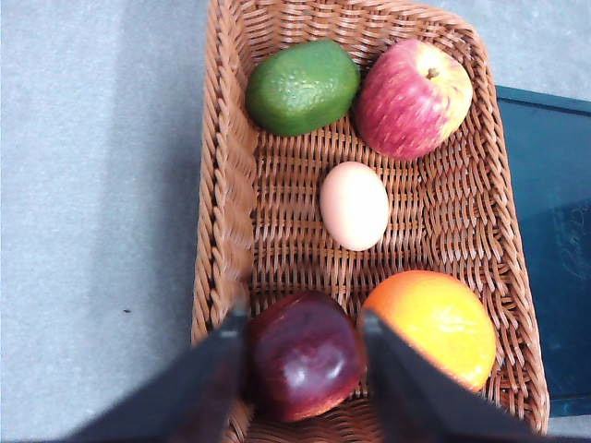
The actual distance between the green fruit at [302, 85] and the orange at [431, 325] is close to 6.2 inches.
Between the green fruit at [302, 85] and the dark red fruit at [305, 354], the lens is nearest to the dark red fruit.
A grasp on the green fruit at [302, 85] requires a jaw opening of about 2.1 inches.
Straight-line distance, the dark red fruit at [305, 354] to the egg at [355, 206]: 3.8 inches.
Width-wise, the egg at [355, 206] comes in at 1.7 inches.
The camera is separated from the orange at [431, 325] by 8.9 inches.
